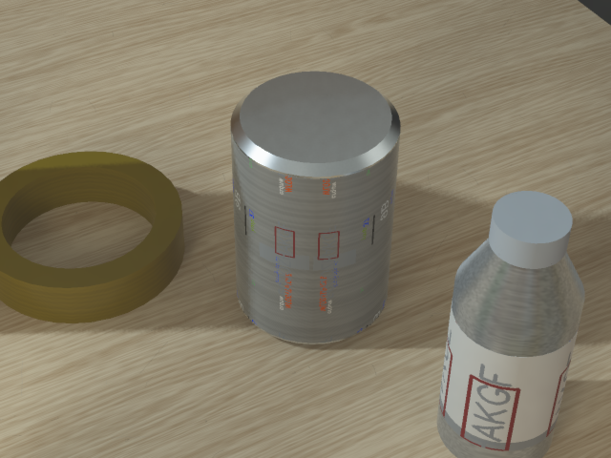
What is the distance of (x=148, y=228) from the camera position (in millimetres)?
644

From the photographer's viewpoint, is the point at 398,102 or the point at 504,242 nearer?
the point at 504,242

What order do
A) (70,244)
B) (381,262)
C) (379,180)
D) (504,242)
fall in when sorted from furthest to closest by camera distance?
1. (70,244)
2. (381,262)
3. (379,180)
4. (504,242)

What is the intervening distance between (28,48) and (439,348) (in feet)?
1.119

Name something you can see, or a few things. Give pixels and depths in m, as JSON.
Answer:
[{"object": "bottle", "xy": [511, 333], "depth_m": 0.473}, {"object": "can", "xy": [313, 204], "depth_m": 0.521}]

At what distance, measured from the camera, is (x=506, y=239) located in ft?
1.510

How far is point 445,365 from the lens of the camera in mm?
521

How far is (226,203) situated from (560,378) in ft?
0.743

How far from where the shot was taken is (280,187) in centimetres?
51.9

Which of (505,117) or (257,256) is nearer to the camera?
(257,256)

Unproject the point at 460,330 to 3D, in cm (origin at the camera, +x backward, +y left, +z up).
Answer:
(-49.2, -6.2, -4.0)

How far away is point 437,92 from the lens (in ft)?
2.414

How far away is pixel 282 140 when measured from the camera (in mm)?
522

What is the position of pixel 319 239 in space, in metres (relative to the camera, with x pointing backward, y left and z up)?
(-0.535, -0.006, -0.005)

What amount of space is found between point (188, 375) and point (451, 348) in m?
0.131

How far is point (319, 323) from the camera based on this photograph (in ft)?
1.871

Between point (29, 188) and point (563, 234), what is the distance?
0.971 ft

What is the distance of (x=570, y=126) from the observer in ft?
2.337
